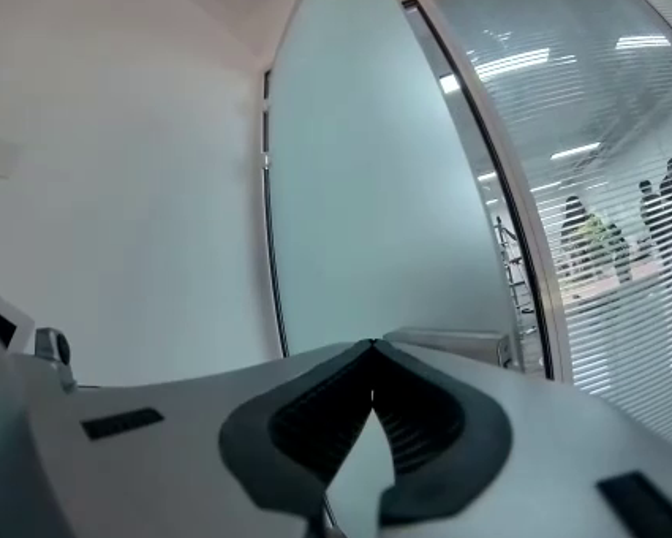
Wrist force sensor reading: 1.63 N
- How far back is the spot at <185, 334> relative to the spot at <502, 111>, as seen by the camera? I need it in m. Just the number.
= 0.182
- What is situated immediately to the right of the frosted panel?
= A glass partition with horizontal blinds is to the right of the frosted panel.
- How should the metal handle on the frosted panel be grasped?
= Close the fingers around it firmly.
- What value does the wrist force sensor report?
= The wrist force sensor reports 1.63 N.
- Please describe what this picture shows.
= A gripper with black fingers is positioned before a frosted panel with a metal handle, with a plain white wall to the left and a glass partition with blinds to the right, through which a lit room with people is visible.
